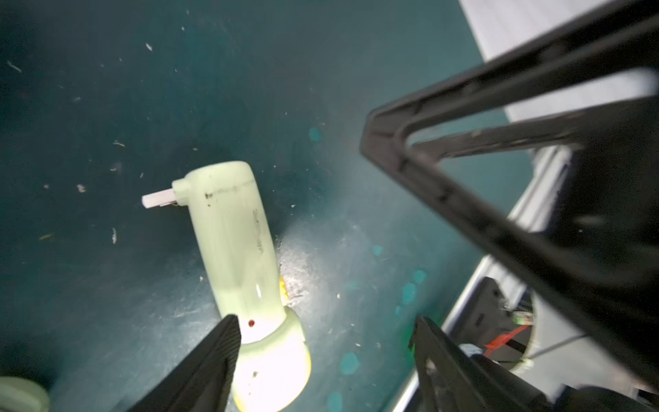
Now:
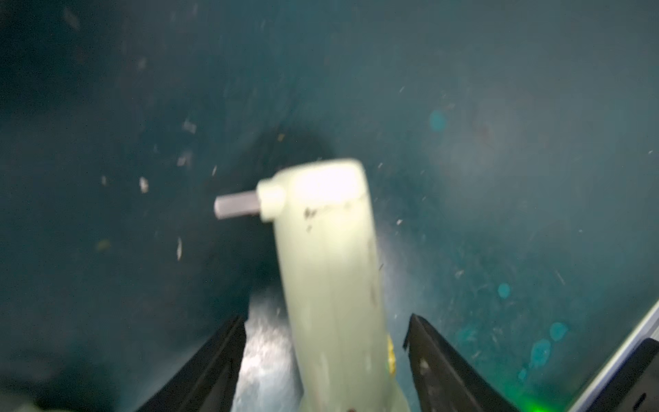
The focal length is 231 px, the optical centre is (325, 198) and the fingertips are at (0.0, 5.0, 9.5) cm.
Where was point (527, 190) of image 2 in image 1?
[385, 179]
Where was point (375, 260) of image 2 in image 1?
[261, 223]
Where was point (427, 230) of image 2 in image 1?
[315, 211]
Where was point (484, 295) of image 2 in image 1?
[363, 255]
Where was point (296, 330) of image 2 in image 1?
[211, 278]
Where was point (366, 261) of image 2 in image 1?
[253, 223]
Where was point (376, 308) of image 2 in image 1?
[263, 254]
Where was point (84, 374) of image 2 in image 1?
[29, 345]
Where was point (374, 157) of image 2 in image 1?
[269, 161]
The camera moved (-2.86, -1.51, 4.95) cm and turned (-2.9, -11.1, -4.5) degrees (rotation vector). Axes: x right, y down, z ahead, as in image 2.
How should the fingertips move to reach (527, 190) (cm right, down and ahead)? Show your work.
In image 1: (385, 179)
Lens distortion: small
With the camera's turn undone = (385, 179) rotated by (2.9, 11.1, 4.5) degrees = (438, 172)
Disparity in x = 438 - 527 = -89 px
Pixels from centre = 438 - 325 = 113 px
Depth = (focal length × move right - pixels from centre × move ahead) / disparity = (231 × (-2.86) - 113 × 4.95) / (-89) = (-660.66 - 559.35) / (-89) = -1220.01 / (-89) = 13.7 cm
Right of the camera = (x - centre x) × depth / focal length = (527 - 325) × 13.7 / 231 = 12.0 cm
Down from the camera = (y - centre y) × depth / focal length = (190 - 198) × 13.7 / 231 = -0.5 cm
From the fingertips = (right, down, depth) - fingertips = (12.0, -0.5, 13.7) - (0.0, 5.0, 9.5) = (12.0, -5.5, 4.2) cm
Would closing now pinch that exact spot? no
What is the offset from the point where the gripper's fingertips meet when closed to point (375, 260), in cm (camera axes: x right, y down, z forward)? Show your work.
In image 1: (261, 223)
Lens distortion: small
With the camera's turn undone = (261, 223) rotated by (2.9, 11.1, 4.5) degrees = (306, 207)
Disparity in x = 306 - 375 = -69 px
Pixels from centre = 306 - 325 = -19 px
Depth = (focal length × move right - pixels from centre × move ahead) / disparity = (231 × (-2.86) - (-19) × 4.95) / (-69) = (-660.66 - (-94.05)) / (-69) = -566.61 / (-69) = 8.2 cm
Right of the camera = (x - centre x) × depth / focal length = (375 - 325) × 8.2 / 231 = 1.8 cm
Down from the camera = (y - centre y) × depth / focal length = (260 - 198) × 8.2 / 231 = 2.2 cm
From the fingertips = (right, down, depth) - fingertips = (1.8, 2.2, 8.2) - (0.0, 5.0, 9.5) = (1.8, -2.8, -1.3) cm
Would closing now pinch that exact spot? no
